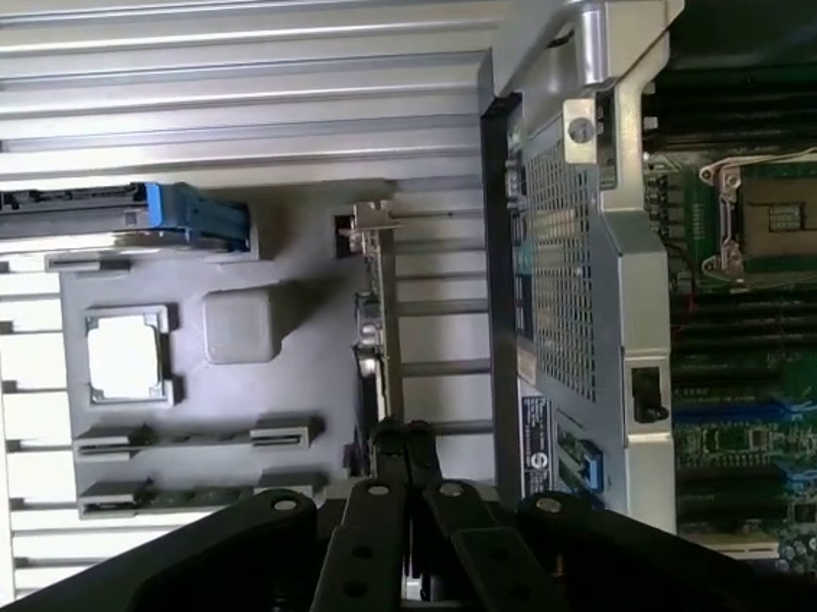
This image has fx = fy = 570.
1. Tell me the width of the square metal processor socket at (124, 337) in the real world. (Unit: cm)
Approximately 4.7 cm.
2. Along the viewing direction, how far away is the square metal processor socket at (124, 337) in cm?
Approximately 35.0 cm.
